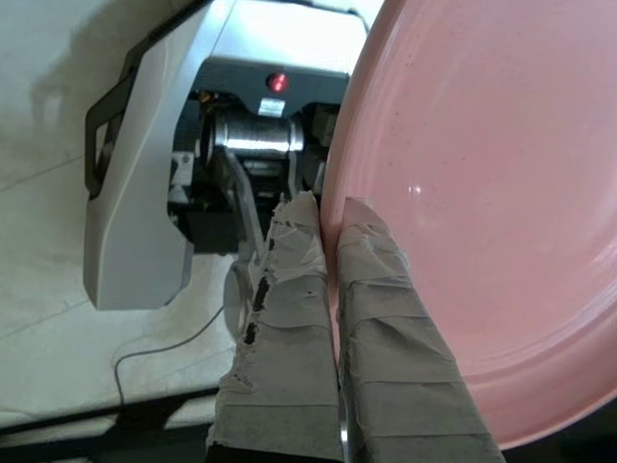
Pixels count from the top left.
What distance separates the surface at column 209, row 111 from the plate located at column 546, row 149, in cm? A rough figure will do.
78 cm
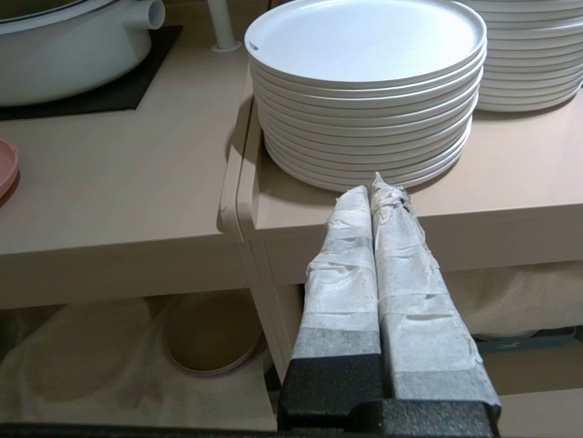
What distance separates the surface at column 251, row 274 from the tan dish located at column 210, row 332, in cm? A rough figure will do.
38 cm
